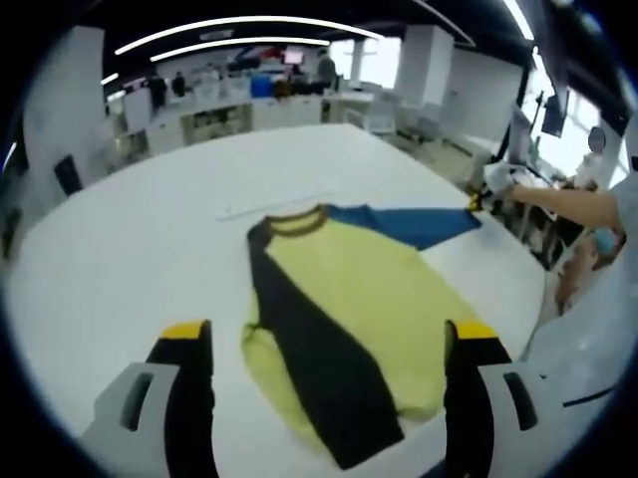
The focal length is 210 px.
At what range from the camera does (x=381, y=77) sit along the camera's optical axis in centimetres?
454.3

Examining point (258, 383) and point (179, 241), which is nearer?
point (258, 383)

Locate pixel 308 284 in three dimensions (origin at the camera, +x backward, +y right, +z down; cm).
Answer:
(-32.3, -2.8, 8.0)

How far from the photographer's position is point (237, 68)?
13.656 feet

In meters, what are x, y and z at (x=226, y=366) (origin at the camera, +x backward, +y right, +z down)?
(-0.213, -0.130, 0.175)

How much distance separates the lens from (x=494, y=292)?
32.9cm

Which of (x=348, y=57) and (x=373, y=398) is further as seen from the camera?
(x=348, y=57)

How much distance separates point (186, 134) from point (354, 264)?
8.289ft

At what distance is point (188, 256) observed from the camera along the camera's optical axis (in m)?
0.34

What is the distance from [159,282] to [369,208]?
0.46 m

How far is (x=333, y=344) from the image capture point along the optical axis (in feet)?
0.80

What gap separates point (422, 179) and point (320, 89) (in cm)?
219.6

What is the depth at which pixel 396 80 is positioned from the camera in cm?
383.3

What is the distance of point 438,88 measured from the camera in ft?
9.86

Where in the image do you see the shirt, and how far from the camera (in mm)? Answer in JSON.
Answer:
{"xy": [349, 309], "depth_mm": 297}

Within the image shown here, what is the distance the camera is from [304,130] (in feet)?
3.01

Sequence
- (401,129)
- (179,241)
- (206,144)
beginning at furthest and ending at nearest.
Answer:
(401,129) → (206,144) → (179,241)

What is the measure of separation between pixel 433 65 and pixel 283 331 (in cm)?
460.9

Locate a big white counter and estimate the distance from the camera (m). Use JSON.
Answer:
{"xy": [150, 228], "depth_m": 0.372}
